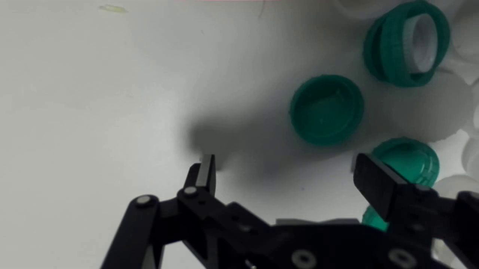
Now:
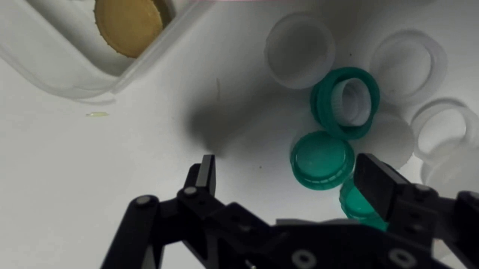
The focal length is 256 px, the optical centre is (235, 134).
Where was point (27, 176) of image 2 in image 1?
[16, 73]
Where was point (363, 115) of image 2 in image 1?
[426, 62]
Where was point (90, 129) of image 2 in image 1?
[102, 26]
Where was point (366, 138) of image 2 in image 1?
[418, 96]
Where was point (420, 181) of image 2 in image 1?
[461, 160]
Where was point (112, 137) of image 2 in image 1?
[126, 42]
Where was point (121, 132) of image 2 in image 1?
[138, 37]
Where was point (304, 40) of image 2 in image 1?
out of view
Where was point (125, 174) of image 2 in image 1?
[132, 91]
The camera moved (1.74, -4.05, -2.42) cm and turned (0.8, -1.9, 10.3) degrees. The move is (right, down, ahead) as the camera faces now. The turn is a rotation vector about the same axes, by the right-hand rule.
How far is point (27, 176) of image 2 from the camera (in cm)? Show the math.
Match in image 1: (16, 73)
Lens distortion: small
Without the rotation = (16, 73) rotated by (-0.8, 1.9, -10.3) degrees = (24, 117)
Disparity in y = 117 − 176 = -59 px
Pixels from centre = 117 − 134 = -17 px
Depth = (focal length × move down − pixels from centre × move ahead) ÷ disparity = (256 × (-4.05) − (-17) × (-2.42)) ÷ (-59) = (-1036.8 − 41.14) ÷ (-59) = -1077.94 ÷ (-59) = 18.3 cm
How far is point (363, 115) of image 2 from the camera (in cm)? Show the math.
Match in image 1: (426, 62)
Lens distortion: small
Without the rotation = (426, 62) rotated by (-0.8, 1.9, -10.3) degrees = (422, 30)
Disparity in y = 30 − 115 = -85 px
Pixels from centre = 30 − 134 = -104 px
Depth = (focal length × move down − pixels from centre × move ahead) ÷ disparity = (256 × (-4.05) − (-104) × (-2.42)) ÷ (-85) = (-1036.8 − 251.68) ÷ (-85) = -1288.48 ÷ (-85) = 15.2 cm
